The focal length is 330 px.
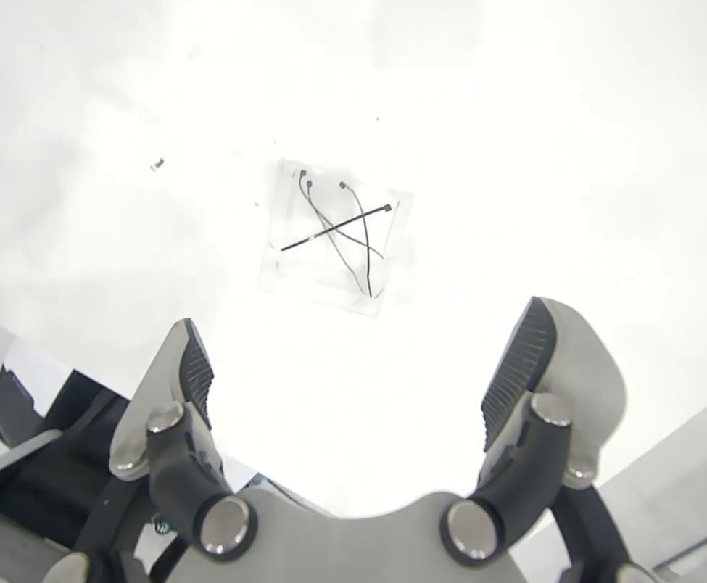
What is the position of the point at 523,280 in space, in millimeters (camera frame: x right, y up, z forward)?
(144, 8, 273)

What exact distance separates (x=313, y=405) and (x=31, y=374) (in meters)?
0.72

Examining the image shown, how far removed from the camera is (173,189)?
0.26 meters

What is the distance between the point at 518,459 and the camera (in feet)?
0.23

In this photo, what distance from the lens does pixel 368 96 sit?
23.4 centimetres

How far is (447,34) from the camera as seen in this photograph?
22.2 centimetres

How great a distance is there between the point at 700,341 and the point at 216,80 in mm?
449

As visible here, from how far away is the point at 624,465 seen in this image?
328 millimetres

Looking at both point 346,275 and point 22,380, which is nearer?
point 346,275

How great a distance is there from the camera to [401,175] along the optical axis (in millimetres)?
250

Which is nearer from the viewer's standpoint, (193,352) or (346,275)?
(193,352)

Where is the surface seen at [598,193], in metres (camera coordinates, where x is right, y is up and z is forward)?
(0.187, 0.074, 0.250)

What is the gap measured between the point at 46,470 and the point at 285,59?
2.589ft

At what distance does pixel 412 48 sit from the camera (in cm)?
22.4

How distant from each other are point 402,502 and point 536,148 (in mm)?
366

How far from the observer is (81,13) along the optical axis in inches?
8.68

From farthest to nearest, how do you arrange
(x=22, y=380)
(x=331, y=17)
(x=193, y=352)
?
1. (x=22, y=380)
2. (x=331, y=17)
3. (x=193, y=352)

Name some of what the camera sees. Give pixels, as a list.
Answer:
- shallow clear tray [399,205]
